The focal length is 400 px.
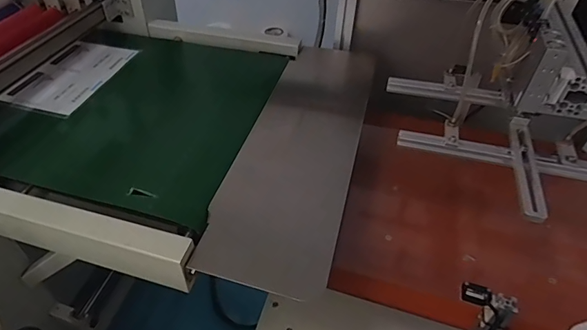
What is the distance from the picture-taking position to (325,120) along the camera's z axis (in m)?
1.129

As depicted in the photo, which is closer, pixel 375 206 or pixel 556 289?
pixel 556 289

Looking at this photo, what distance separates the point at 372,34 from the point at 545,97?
0.475 meters

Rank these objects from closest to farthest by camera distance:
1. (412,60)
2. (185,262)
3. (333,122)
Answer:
(185,262) → (412,60) → (333,122)

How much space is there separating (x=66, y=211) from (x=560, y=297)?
760 mm

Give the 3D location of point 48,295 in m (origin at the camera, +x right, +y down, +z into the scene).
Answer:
(-0.571, 0.303, 0.878)

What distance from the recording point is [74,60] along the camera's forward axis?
928 mm

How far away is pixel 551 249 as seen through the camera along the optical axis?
2.417ft

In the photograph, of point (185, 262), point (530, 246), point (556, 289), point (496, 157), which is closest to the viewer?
point (185, 262)

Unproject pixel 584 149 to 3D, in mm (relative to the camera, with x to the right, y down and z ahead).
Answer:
(651, -40, 978)

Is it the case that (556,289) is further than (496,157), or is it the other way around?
(556,289)

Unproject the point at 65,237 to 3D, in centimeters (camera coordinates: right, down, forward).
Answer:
(-32.4, 10.2, 53.3)

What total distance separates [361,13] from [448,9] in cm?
18.4

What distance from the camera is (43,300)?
2.858ft

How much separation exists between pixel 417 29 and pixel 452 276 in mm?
536

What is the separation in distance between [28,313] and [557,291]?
1.028 metres

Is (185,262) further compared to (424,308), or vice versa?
(424,308)

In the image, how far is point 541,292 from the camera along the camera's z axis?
676mm

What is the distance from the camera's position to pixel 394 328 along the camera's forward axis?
83.6 centimetres

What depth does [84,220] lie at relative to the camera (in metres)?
0.537

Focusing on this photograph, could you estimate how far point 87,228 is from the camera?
527 millimetres

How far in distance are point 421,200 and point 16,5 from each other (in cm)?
123.1

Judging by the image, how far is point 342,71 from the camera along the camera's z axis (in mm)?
1028
